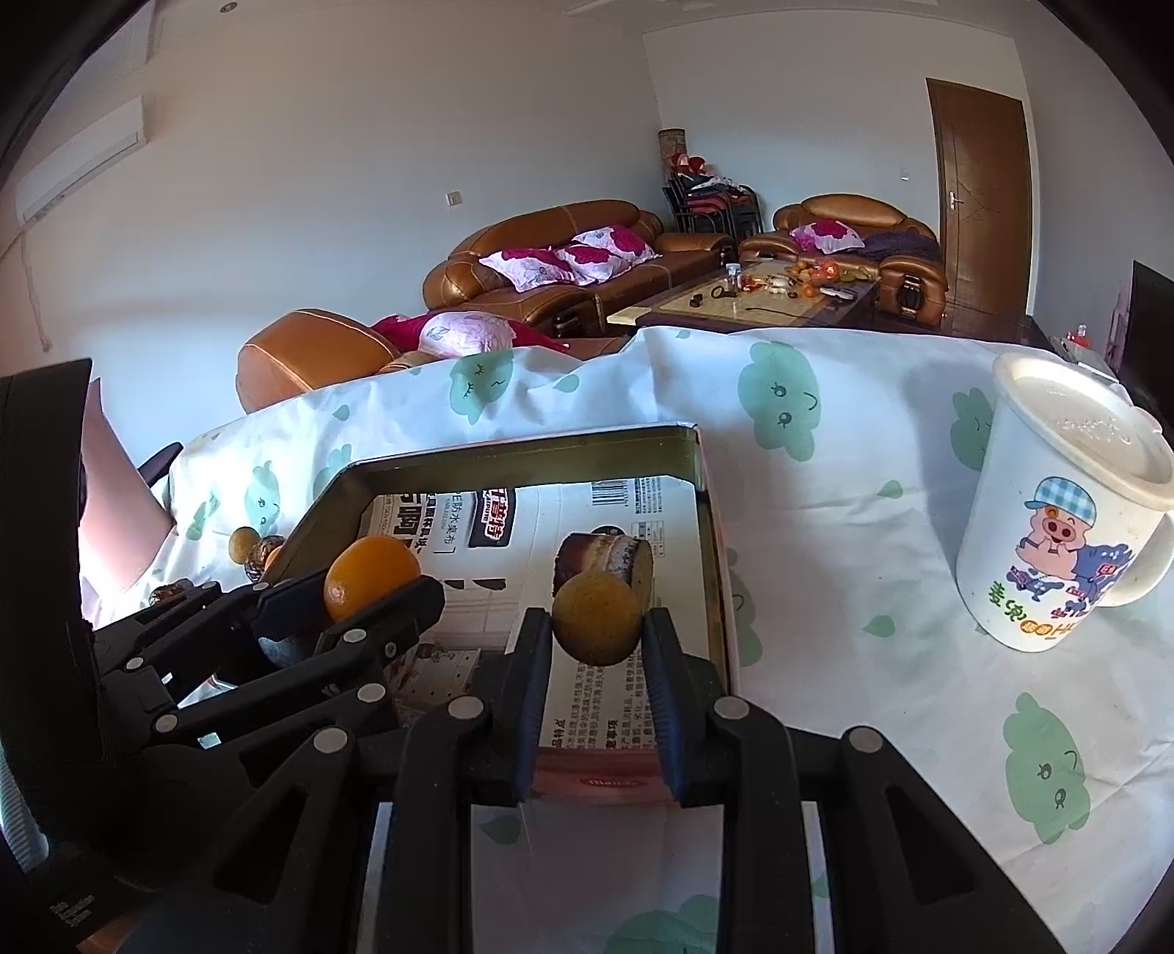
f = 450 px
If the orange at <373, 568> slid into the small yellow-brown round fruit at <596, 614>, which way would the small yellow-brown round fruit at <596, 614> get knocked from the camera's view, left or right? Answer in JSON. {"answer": "right"}
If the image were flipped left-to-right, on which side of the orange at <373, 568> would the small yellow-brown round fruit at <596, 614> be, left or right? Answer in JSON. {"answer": "left"}
